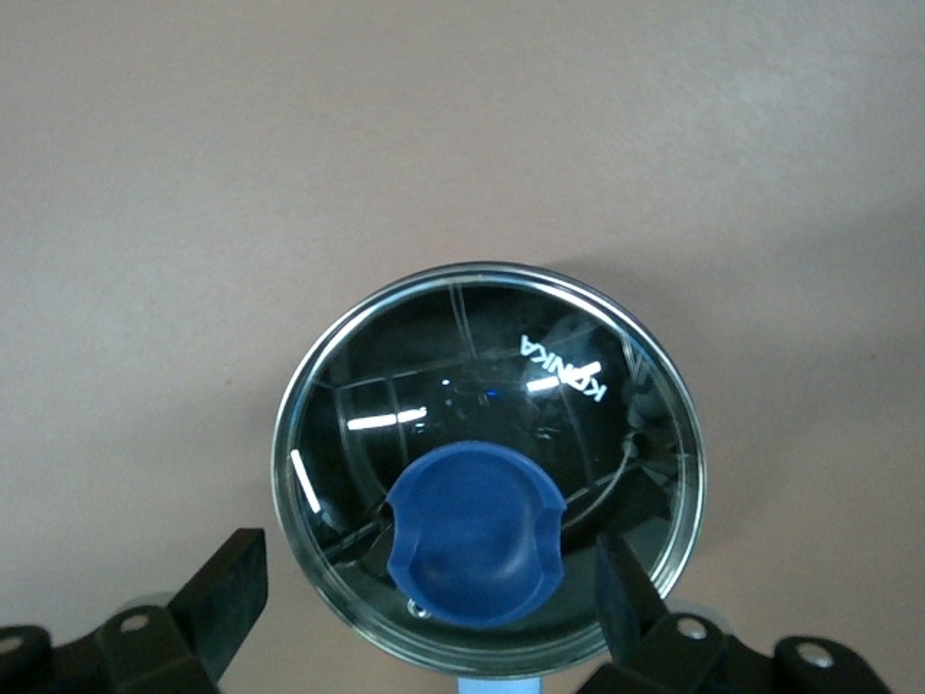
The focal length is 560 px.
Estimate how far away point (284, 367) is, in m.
0.32
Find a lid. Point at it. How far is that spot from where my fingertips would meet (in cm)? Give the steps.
Where the fingertips would meet: pixel (431, 565), depth ≈ 16.4 cm
Lid: pixel (496, 383), depth ≈ 23.0 cm
Ahead = object depth - fingertip depth = 23.0 - 16.4 = 6.6 cm
Right of the fingertips ≈ 2.2 cm
Down from the fingertips ≈ -5.0 cm
Distance = √(ahead² + right² + down²) = √(6.6² + 2.2² + (-5.0)²) = 8.6 cm
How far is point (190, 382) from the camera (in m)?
0.32
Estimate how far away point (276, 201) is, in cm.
30.1
